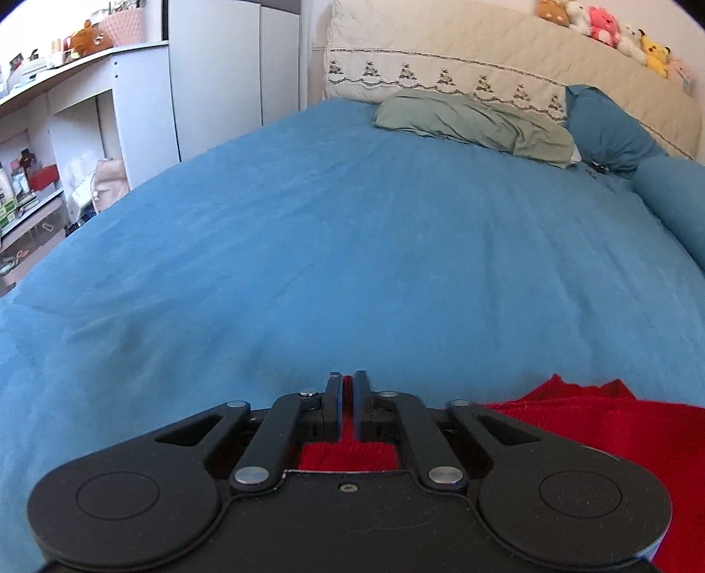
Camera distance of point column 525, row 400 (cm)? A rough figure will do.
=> about 20 centimetres
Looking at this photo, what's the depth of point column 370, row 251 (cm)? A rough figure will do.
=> about 34 centimetres
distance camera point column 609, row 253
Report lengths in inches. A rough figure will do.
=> about 16 inches
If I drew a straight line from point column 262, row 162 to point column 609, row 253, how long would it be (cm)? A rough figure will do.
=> about 61 centimetres
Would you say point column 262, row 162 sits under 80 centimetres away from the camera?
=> yes
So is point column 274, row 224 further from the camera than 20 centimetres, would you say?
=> yes
